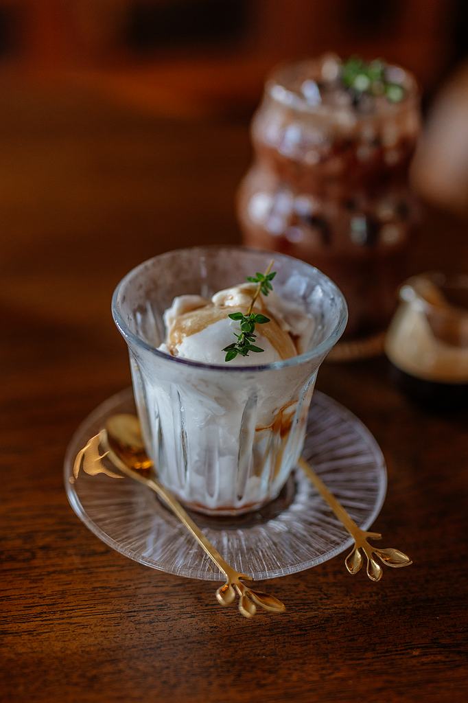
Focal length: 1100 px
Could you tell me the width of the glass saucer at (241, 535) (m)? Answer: 0.120 metres
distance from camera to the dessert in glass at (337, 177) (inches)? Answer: 20.5 inches
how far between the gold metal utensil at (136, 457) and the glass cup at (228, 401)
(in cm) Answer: 7.4 centimetres
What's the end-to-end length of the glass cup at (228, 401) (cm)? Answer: 10.4 centimetres
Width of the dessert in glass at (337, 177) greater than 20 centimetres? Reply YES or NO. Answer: NO
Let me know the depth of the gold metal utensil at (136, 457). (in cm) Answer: 46.3 centimetres
